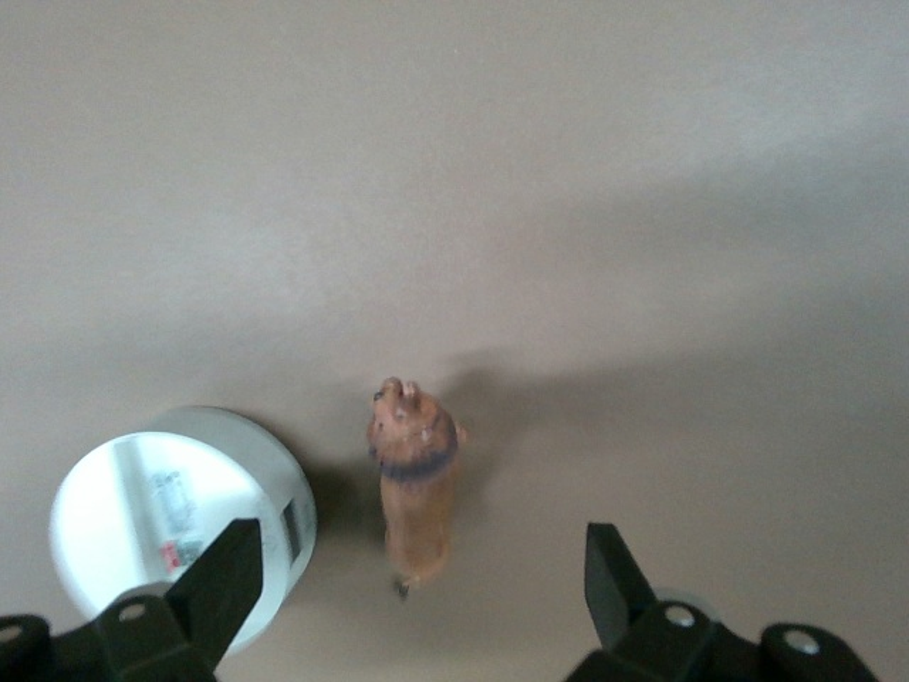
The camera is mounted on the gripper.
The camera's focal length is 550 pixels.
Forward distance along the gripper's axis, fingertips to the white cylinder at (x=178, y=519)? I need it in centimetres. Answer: 8.9 centimeters in the pointing direction.
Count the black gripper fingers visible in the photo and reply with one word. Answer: Two
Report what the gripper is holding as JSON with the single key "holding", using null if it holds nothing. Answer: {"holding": null}
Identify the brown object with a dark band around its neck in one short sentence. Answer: It is a small animal figurine.
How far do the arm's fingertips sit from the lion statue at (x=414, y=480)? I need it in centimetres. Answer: Distance is 4.0 centimeters.
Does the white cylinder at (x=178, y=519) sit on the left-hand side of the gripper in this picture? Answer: Yes.
